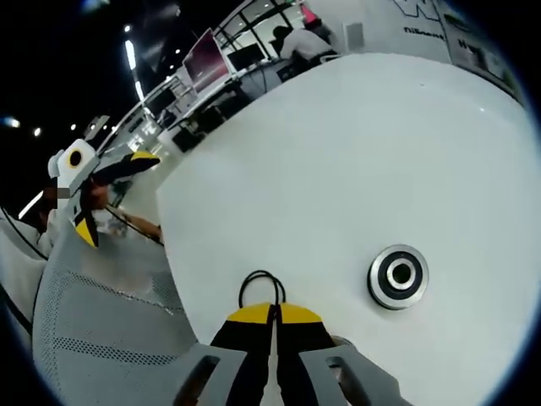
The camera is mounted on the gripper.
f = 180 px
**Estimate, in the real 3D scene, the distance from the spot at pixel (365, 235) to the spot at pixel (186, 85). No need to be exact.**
Approx. 535cm.

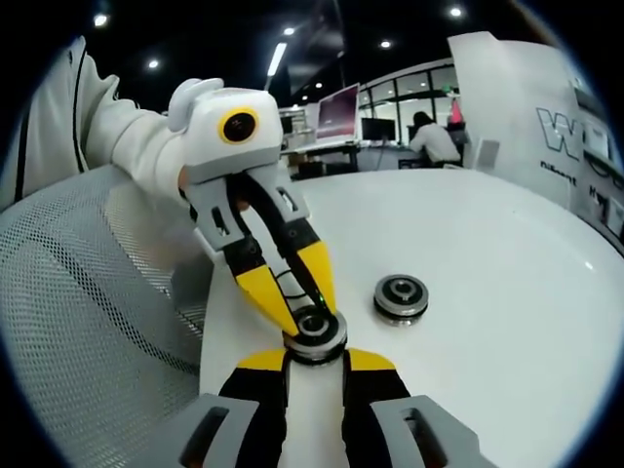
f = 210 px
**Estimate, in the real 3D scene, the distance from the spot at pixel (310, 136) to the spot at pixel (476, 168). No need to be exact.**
Approx. 386cm.

